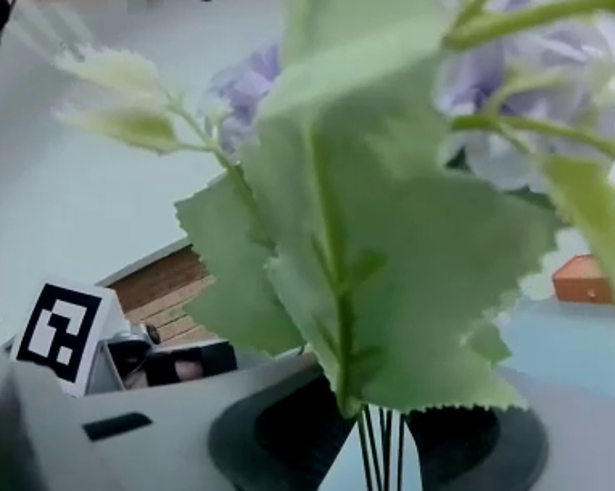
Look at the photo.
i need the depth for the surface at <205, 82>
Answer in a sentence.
The image puts the surface at <205, 82> at a depth of 1.008 m.
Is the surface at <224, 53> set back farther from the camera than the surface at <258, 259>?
yes
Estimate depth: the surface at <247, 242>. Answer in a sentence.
The range from the camera to the surface at <247, 242> is 0.087 m.
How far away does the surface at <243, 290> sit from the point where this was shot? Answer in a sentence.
Looking through the camera, the surface at <243, 290> is about 0.093 m away.
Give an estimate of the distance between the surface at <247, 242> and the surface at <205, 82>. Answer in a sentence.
A straight line from the surface at <247, 242> to the surface at <205, 82> would be 1.263 m long.
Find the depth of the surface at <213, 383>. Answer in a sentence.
The surface at <213, 383> has a depth from the camera of 0.078 m.
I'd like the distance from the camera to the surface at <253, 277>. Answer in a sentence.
In this image, the depth of the surface at <253, 277> is roughly 0.090 m.
